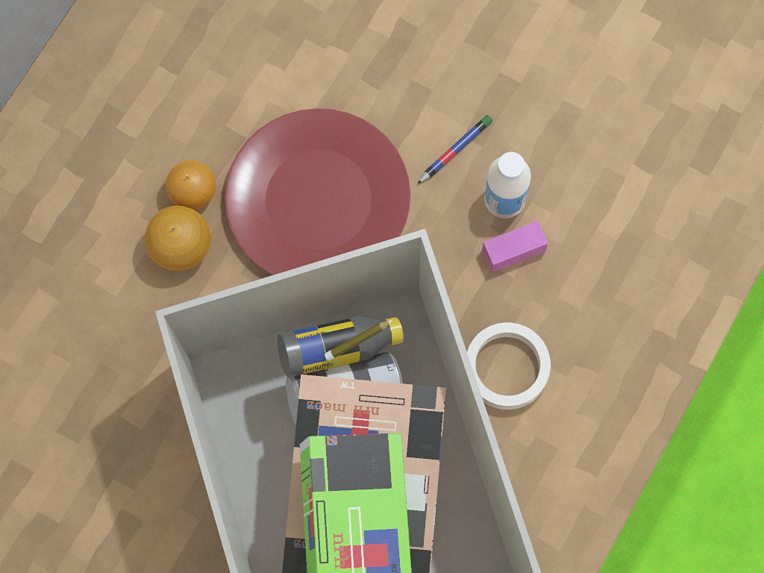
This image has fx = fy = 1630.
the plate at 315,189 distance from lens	2.0 m
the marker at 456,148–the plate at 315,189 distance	0.2 m
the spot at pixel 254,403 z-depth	1.9 m
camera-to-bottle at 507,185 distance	1.9 m
